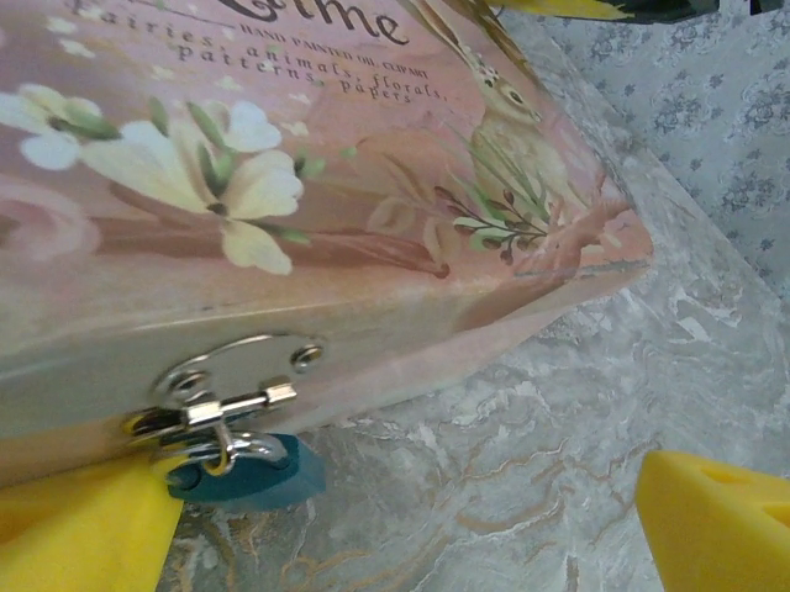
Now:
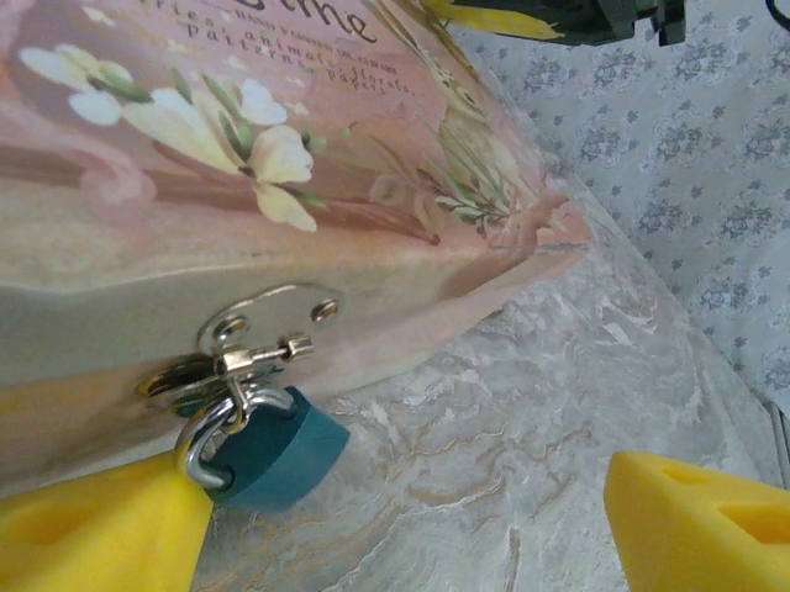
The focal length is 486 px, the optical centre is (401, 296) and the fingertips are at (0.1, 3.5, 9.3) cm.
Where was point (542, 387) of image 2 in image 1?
[606, 397]
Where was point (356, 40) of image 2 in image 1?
[383, 43]
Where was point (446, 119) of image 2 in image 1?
[482, 124]
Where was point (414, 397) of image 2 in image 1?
[464, 416]
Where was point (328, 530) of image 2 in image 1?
[372, 565]
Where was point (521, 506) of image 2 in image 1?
[580, 531]
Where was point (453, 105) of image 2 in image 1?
[494, 107]
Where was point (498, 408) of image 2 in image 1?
[556, 423]
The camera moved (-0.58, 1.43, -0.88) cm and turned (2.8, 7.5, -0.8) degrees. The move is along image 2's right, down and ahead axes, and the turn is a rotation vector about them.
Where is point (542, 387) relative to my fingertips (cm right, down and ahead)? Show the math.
In image 1: (606, 397)
Lens distortion: small
With the camera's turn undone = (606, 397) rotated by (-2.8, -7.5, 0.8) degrees = (535, 419)
Parallax in y = 419 − 387 = 32 px
Pixels from centre = 419 − 296 = 123 px
Depth = (focal length × move down − pixels from centre × move ahead) ÷ parallax = (486 × 1.43 − 123 × (-0.88)) ÷ 32 = (694.98 − (-108.24)) ÷ 32 = 803.22 ÷ 32 = 25.1 cm
Right of the camera = (x − centre x) × depth ÷ focal length = (542 − 401) × 25.1 ÷ 486 = 7.3 cm
Down from the camera = (y − centre y) × depth ÷ focal length = (387 − 296) × 25.1 ÷ 486 = 4.7 cm
From the fingertips = (right, down, depth) − fingertips = (7.3, 4.7, 25.1) − (0.1, 3.5, 9.3) = (7.2, 1.2, 15.8) cm
Is that point where the fingertips would close? no
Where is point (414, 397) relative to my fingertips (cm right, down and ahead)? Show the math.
In image 1: (464, 416)
Lens distortion: small
With the camera's turn undone = (464, 416) rotated by (-2.8, -7.5, 0.8) degrees = (399, 441)
Parallax in y = 441 − 397 = 44 px
Pixels from centre = 441 − 296 = 145 px
Depth = (focal length × move down − pixels from centre × move ahead) ÷ parallax = (486 × 1.43 − 145 × (-0.88)) ÷ 44 = (694.98 − (-127.6)) ÷ 44 = 822.58 ÷ 44 = 18.7 cm
Right of the camera = (x − centre x) × depth ÷ focal length = (414 − 401) × 18.7 ÷ 486 = 0.5 cm
Down from the camera = (y − centre y) × depth ÷ focal length = (397 − 296) × 18.7 ÷ 486 = 3.9 cm
From the fingertips = (right, down, depth) − fingertips = (0.5, 3.9, 18.7) − (0.1, 3.5, 9.3) = (0.4, 0.4, 9.4) cm
Is that point where the fingertips would close? no
